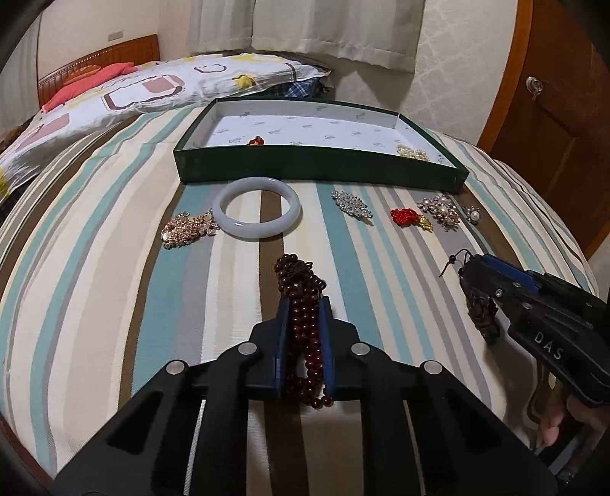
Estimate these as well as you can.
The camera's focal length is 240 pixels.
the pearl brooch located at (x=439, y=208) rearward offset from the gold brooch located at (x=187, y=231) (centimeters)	4.9
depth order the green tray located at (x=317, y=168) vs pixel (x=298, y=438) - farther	green tray located at (x=317, y=168)
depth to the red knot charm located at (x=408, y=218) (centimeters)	19.2
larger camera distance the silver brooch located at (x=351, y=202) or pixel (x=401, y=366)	silver brooch located at (x=351, y=202)
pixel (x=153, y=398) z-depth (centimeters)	4.9
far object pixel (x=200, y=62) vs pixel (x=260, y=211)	pixel (x=200, y=62)
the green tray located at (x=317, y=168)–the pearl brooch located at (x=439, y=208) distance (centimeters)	12.7
